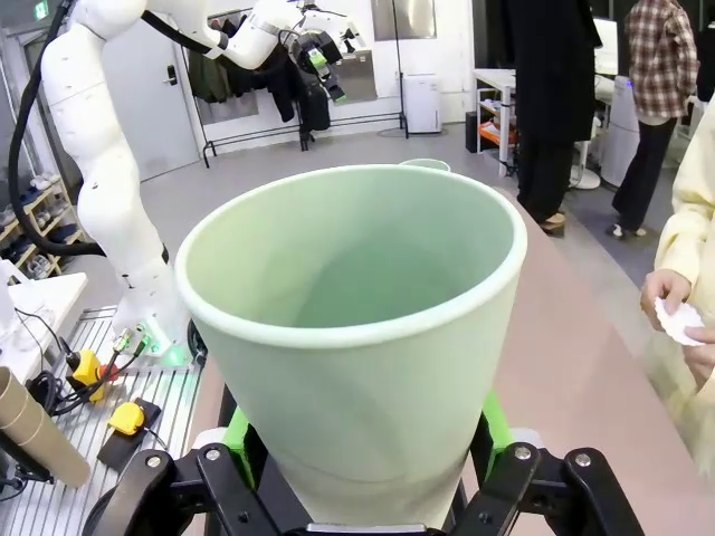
Q: Depth comparison between the point at 617,421 and the point at 163,293: which is farther?
A: the point at 163,293
Q: Can you tell me which is farther away, the point at 121,432 or the point at 312,190?
A: the point at 121,432
Q: Let me know the depth of the point at 326,204.
A: 12.1cm
Q: Now find how far the point at 617,421 is from the point at 312,190.
A: 46.3cm
